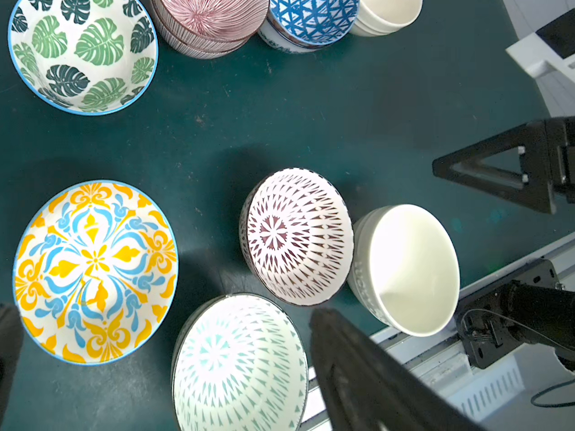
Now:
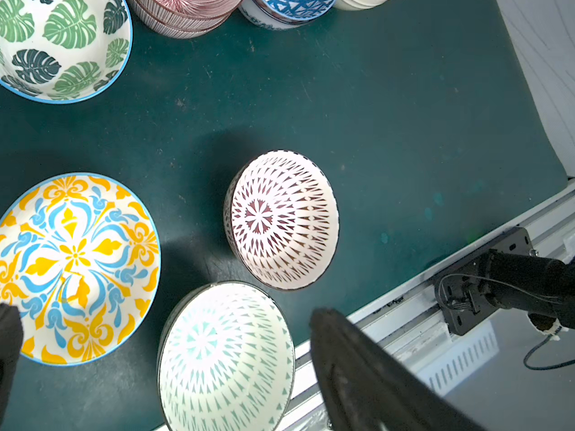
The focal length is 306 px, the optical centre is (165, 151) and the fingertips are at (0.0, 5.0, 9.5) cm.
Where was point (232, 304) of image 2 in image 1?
[245, 318]
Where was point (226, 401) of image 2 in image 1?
[237, 416]
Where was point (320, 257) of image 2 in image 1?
[334, 275]
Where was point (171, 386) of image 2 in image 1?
[183, 396]
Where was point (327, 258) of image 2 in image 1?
[341, 277]
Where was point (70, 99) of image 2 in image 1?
[98, 111]
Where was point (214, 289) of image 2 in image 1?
[229, 301]
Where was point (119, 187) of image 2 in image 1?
[140, 196]
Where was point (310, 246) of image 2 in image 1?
[324, 264]
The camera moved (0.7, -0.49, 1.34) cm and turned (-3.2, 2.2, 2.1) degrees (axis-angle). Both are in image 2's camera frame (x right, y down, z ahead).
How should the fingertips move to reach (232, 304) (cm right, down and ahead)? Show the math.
Match in image 1: (245, 318)
Lens distortion: small
Without the rotation = (245, 318) rotated by (3.2, -2.2, -2.1) degrees = (236, 292)
Disparity in y = 292 - 304 = -12 px
Pixels from centre = 292 - 151 = 141 px
Depth = (focal length × move down - pixels from centre × move ahead) / disparity = (306 × (-0.49) - 141 × 1.34) / (-12) = (-149.94 - 188.94) / (-12) = -338.88 / (-12) = 28.2 cm
Right of the camera ≈ 6.2 cm
Down from the camera ≈ 13.3 cm
Offset = (right, down, depth) - fingertips = (6.2, 13.3, 28.2) - (0.0, 5.0, 9.5) = (6.2, 8.3, 18.7) cm
Would closing now pinch that exact spot? no
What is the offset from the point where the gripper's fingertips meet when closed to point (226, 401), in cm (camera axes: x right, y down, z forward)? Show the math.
Match in image 1: (237, 416)
Lens distortion: small
Without the rotation = (237, 416) rotated by (3.2, -2.2, -2.1) degrees = (231, 383)
Disparity in y = 383 - 401 = -18 px
Pixels from centre = 383 - 151 = 232 px
Depth = (focal length × move down - pixels from centre × move ahead) / disparity = (306 × (-0.49) - 232 × 1.34) / (-18) = (-149.94 - 310.88) / (-18) = -460.82 / (-18) = 25.6 cm
Right of the camera ≈ 5.1 cm
Down from the camera ≈ 19.7 cm
Offset = (right, down, depth) - fingertips = (5.1, 19.7, 25.6) - (0.0, 5.0, 9.5) = (5.1, 14.7, 16.1) cm
Would closing now pinch that exact spot? no
